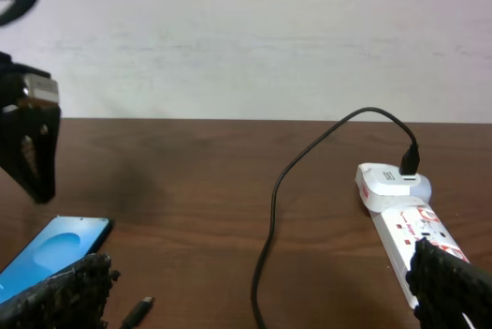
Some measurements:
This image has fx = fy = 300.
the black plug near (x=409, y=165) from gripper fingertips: 0.282 m.
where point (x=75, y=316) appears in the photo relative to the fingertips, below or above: Below.
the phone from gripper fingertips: 0.305 m.
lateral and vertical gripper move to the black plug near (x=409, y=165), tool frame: 0.166 m to the right / 0.059 m down.
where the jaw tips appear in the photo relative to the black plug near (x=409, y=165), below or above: Below.
